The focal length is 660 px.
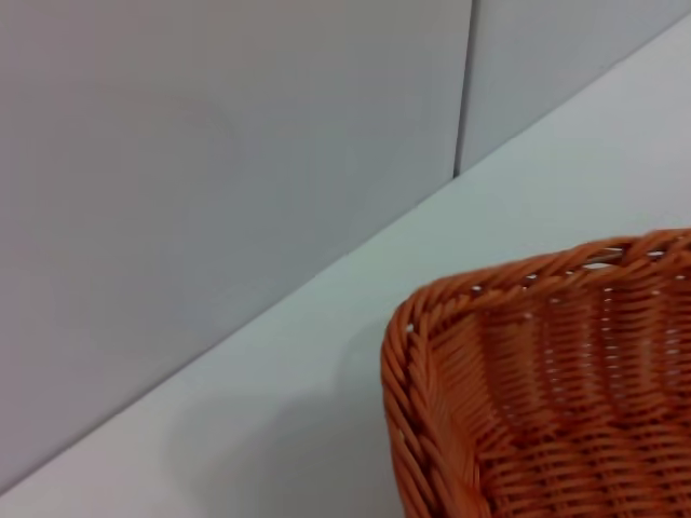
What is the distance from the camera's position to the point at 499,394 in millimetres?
287

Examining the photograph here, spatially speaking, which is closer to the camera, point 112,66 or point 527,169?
point 112,66

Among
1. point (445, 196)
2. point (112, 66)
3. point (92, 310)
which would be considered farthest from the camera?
point (445, 196)

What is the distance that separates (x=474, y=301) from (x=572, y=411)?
0.09m

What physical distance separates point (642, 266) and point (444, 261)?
11.7 cm

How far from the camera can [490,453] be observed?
0.949ft

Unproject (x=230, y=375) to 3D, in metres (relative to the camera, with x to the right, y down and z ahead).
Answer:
(-0.055, 0.057, 0.334)

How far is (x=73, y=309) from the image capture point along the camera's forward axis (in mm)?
257

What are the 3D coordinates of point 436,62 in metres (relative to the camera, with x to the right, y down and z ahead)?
(0.045, -0.091, 0.301)

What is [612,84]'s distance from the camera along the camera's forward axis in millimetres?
430

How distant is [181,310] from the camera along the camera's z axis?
302 mm

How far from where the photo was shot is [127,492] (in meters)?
0.31

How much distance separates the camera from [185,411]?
326 mm

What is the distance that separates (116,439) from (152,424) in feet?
0.06

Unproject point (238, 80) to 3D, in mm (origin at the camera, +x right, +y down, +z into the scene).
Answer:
(-35, -64, 231)

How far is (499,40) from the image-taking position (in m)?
0.33

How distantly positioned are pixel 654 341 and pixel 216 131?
204mm

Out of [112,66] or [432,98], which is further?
[432,98]

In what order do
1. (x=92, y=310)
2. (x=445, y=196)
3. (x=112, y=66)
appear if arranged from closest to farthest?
(x=112, y=66)
(x=92, y=310)
(x=445, y=196)

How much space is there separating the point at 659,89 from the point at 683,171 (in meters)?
0.07

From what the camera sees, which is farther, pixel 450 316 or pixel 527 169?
pixel 527 169

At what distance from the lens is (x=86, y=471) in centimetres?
31.5

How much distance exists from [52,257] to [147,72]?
7.5cm
